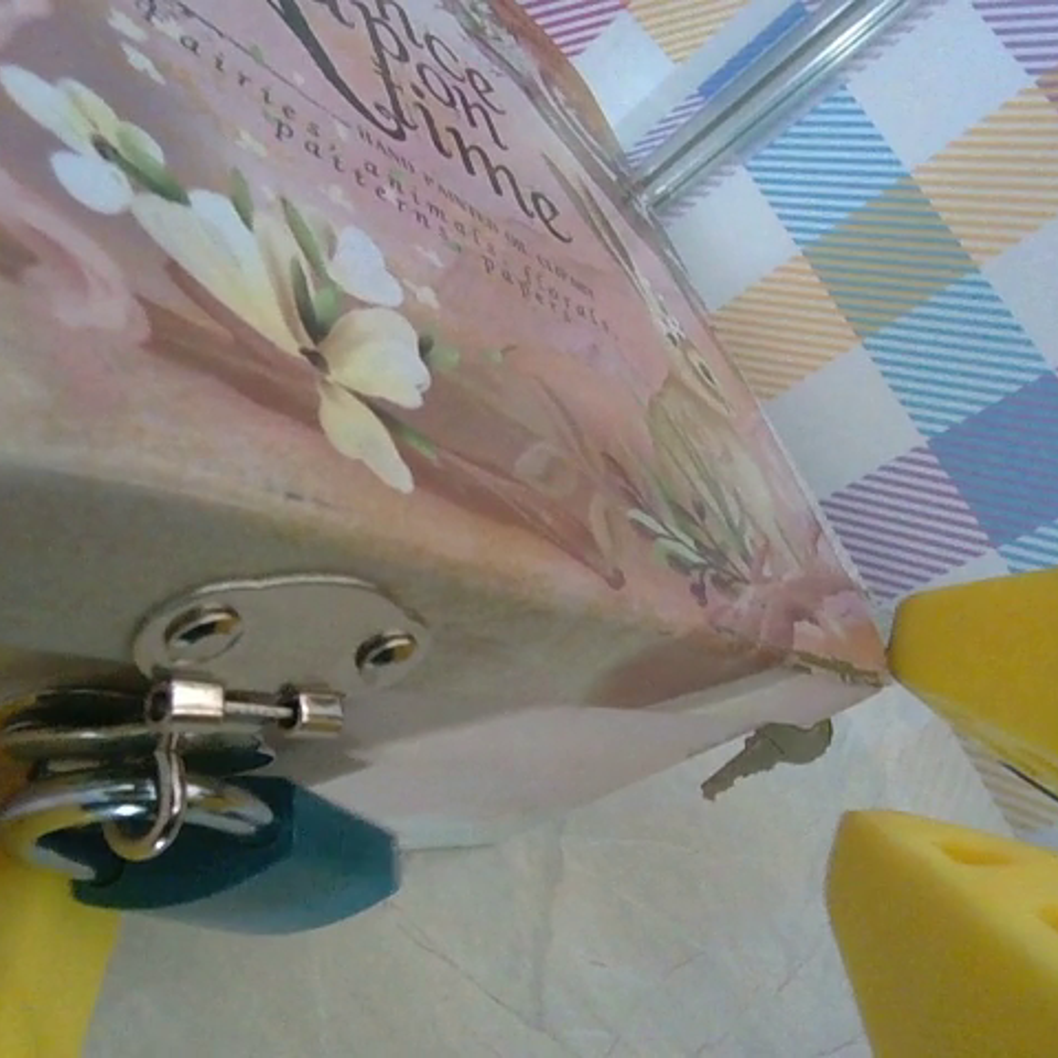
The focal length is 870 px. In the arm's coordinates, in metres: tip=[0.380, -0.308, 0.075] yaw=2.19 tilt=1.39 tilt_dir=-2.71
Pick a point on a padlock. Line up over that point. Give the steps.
Padlock: pixel (247, 867)
Going straight down, the gripper lands at: (188, 997)
Error right in the image ≈ -0.026 m (measured parallel to the ground, though from here the point appears right of the landing spot)
Error up in the image ≈ -0.010 m (measured parallel to the ground, though from here the point appears above the landing spot)
Image right, in the arm's axes = (cos(yaw), sin(yaw)) = (cos(2.19), sin(2.19)) = (-0.580, 0.814)
Image up, in the arm's axes = (-sin(yaw), cos(yaw)) = (-0.814, -0.580)
Move = error right × image right + error up × image up = -0.026 × (-0.580, 0.814) + (-0.010) × (-0.814, -0.580) = (0.023, -0.015) m
Target = tip + move = (0.380, -0.308) + (0.023, -0.015) = (0.403, -0.323) m
Length of the move = √(0.023² + (-0.015)²) = 0.027 m
Lined up before the move (within 0.02 m)? 0.027 ≥ 0.02, so no
